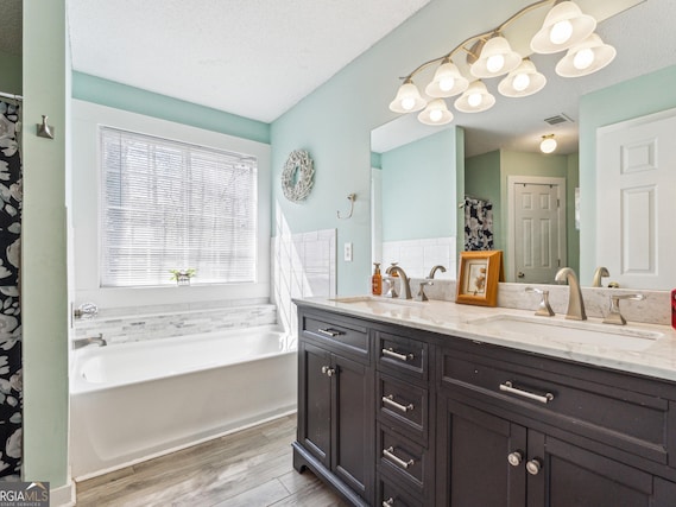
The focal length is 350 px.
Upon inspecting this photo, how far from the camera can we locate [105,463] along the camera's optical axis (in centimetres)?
193

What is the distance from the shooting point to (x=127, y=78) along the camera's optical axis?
2.76 m

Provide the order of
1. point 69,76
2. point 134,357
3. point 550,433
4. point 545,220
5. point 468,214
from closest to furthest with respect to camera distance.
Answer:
point 550,433
point 545,220
point 468,214
point 69,76
point 134,357

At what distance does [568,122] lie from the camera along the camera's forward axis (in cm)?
131

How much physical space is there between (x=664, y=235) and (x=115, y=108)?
3.45m

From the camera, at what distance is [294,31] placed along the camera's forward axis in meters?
2.14

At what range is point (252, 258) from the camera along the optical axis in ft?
11.5

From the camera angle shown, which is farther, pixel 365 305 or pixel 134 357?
pixel 134 357

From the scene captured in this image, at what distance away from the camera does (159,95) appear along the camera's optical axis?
2999 millimetres

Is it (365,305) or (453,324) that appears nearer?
(453,324)

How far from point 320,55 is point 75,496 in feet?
9.23

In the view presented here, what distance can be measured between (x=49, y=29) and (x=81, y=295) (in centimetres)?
181

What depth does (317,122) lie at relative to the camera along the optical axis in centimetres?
281

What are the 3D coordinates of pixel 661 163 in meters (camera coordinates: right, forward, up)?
(1.05, 1.08, 0.29)

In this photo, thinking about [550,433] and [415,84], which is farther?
[415,84]

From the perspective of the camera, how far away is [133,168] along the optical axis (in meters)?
2.92

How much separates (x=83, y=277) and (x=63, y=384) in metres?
1.35

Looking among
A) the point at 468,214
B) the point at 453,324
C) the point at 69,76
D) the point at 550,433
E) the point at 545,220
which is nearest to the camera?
the point at 550,433

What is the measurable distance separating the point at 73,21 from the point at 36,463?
2374mm

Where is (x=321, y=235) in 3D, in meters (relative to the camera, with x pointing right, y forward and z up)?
(-0.13, 2.76, 0.14)

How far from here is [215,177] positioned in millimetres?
3302

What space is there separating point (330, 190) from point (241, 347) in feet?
5.29

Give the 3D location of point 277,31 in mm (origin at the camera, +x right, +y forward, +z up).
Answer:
(-365, 2143, 1356)
